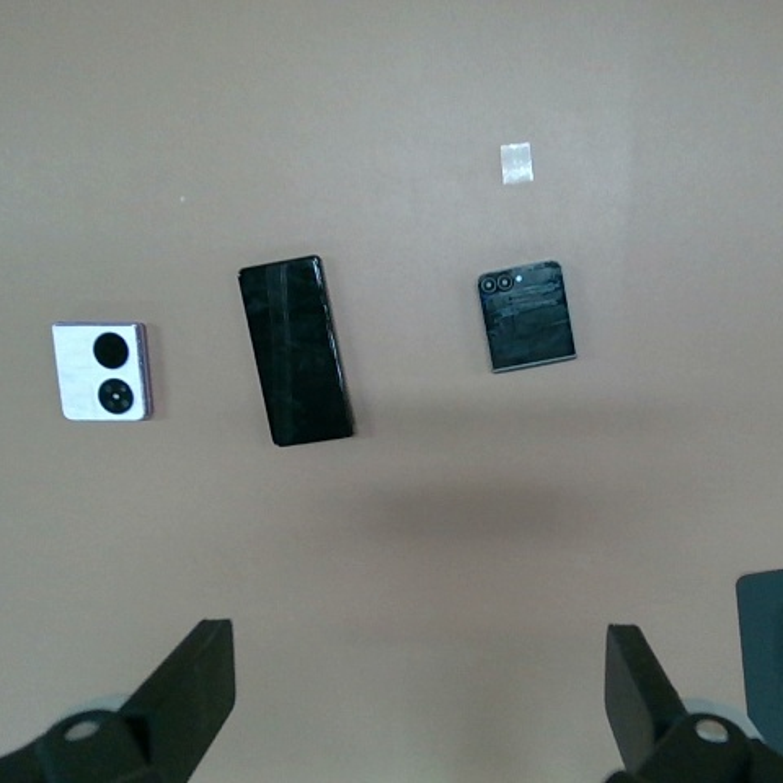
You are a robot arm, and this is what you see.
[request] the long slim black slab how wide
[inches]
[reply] 2.8 inches
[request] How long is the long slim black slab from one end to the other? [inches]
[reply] 6.1 inches
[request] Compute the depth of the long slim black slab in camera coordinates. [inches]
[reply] 21.2 inches
